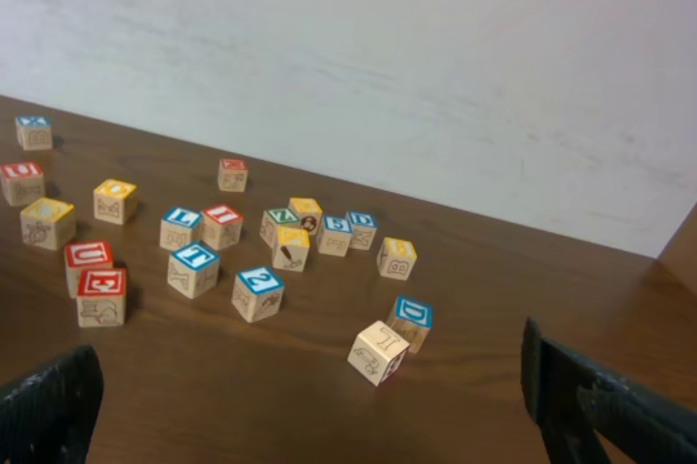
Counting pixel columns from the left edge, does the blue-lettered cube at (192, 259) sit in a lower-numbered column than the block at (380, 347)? Yes
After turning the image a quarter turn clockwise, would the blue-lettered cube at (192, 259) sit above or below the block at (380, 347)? Above
